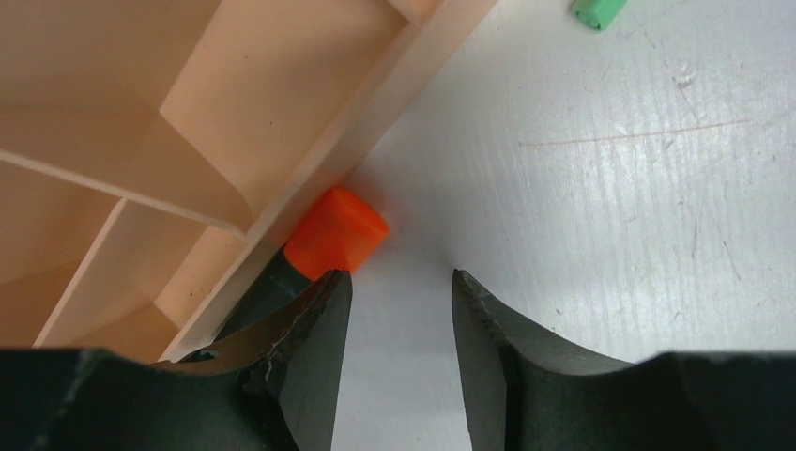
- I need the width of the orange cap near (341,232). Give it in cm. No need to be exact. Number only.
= 3
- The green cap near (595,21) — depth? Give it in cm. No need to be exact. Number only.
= 12
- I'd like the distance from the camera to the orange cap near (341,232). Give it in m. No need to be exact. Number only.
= 0.14
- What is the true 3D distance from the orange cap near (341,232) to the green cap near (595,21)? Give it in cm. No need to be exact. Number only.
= 10
